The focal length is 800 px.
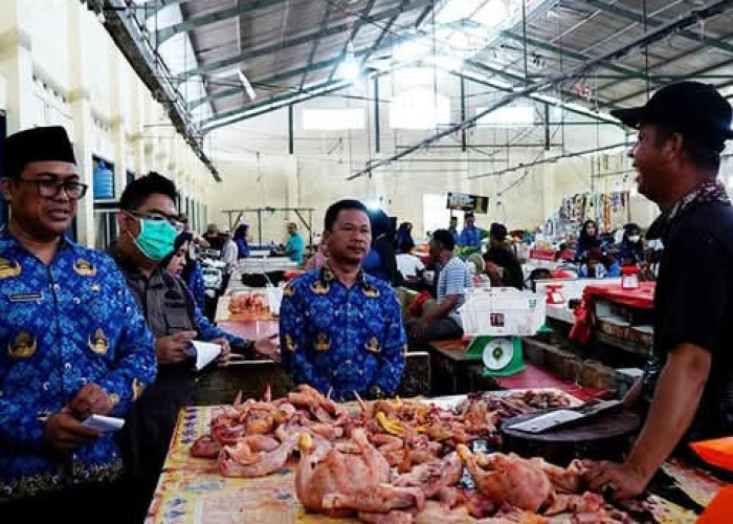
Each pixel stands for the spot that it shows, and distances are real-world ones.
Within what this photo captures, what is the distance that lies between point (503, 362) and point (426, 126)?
22.2 metres

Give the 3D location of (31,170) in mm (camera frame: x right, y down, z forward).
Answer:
(-963, -264, 2297)

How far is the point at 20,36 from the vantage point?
5586 mm

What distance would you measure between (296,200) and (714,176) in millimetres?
24792

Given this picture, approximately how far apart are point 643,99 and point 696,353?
21137 millimetres

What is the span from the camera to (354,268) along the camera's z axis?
3391 mm

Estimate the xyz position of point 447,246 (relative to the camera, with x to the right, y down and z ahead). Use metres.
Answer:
(0.78, -0.15, 7.69)

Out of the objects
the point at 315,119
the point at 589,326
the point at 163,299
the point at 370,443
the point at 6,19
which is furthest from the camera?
the point at 315,119

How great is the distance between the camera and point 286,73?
19469 millimetres

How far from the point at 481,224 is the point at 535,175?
2.55 m

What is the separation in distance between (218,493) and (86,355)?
587mm

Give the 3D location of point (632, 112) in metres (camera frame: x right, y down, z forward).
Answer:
(0.69, -0.39, 2.06)

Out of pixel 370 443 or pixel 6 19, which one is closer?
pixel 370 443

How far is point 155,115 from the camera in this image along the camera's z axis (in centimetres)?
1437

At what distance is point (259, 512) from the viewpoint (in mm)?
1994

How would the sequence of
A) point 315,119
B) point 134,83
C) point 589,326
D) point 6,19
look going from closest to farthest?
point 6,19
point 589,326
point 134,83
point 315,119

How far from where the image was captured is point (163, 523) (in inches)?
75.5

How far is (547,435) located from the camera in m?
2.21

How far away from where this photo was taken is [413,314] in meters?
8.30

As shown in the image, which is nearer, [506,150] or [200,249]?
[200,249]

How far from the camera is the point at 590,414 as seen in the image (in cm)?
229

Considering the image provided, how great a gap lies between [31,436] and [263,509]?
71 cm
